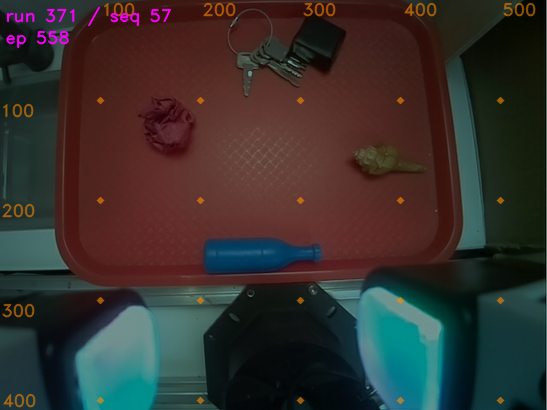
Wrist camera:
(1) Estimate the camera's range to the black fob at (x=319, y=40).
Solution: 28.1 cm
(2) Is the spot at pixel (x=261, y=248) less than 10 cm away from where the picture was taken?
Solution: no
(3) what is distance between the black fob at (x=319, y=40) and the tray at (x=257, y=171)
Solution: 14.8 cm
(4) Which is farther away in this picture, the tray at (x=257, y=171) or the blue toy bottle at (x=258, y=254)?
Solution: the tray
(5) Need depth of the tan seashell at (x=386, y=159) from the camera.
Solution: 27.8 cm
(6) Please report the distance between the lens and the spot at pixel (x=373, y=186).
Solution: 29.1 cm
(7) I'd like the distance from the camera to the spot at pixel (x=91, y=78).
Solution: 29.4 cm
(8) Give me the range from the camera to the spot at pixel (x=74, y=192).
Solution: 28.2 cm
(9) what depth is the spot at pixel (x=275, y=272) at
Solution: 26.1 cm
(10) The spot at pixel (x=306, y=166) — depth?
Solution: 29.1 cm
